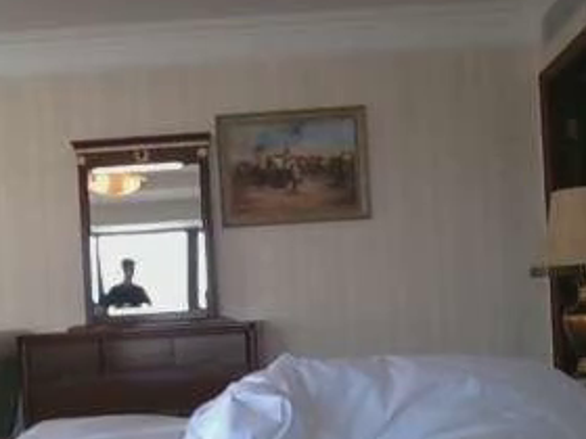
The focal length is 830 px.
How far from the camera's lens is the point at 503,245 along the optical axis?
4391 millimetres

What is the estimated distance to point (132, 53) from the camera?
453.1cm

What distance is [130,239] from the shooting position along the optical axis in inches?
172.69

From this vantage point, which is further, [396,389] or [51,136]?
[51,136]

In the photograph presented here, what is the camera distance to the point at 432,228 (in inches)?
173.53

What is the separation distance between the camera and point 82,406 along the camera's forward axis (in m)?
3.859

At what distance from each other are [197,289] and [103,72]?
1.272 meters

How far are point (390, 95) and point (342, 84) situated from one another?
262 millimetres

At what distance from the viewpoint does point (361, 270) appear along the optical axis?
4.389 meters

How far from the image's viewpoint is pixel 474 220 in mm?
4409

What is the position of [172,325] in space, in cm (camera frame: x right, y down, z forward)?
(-57.7, 51.4, 393.9)

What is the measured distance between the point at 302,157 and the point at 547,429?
10.515 ft

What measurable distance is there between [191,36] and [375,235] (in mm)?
1446

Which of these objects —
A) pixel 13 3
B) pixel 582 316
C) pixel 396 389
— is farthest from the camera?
pixel 13 3

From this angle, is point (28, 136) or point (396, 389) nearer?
point (396, 389)

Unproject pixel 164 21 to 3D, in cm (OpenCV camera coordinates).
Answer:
(-67.6, -102.9, 449.1)

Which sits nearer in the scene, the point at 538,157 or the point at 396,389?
the point at 396,389

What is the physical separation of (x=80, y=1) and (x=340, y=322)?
6.779 ft

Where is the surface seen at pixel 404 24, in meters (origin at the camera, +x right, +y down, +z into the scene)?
(0.598, -1.028, 4.525)

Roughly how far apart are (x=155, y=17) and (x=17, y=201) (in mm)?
1216

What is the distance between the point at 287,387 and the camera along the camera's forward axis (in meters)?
1.050

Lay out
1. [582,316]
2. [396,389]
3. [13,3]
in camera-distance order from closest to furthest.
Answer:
1. [396,389]
2. [582,316]
3. [13,3]

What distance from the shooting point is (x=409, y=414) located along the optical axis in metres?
1.181
